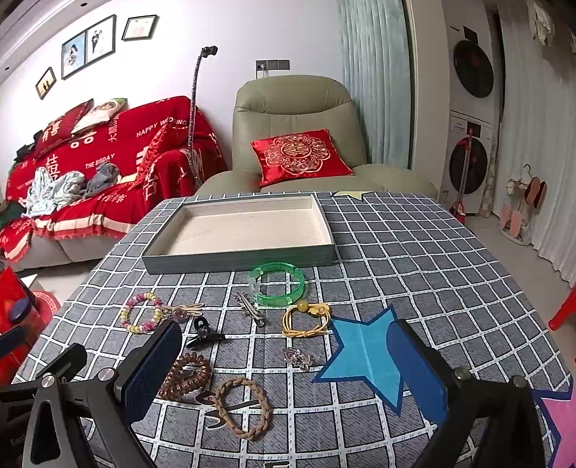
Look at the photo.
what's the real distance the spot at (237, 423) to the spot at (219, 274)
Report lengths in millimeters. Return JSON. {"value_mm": 214}
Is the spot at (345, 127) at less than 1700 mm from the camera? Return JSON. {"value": true}
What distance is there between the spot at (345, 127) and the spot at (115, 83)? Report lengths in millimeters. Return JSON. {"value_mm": 1910}
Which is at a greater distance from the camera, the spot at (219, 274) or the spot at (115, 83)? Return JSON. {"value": "spot at (115, 83)"}
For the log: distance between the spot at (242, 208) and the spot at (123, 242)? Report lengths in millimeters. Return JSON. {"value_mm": 269}
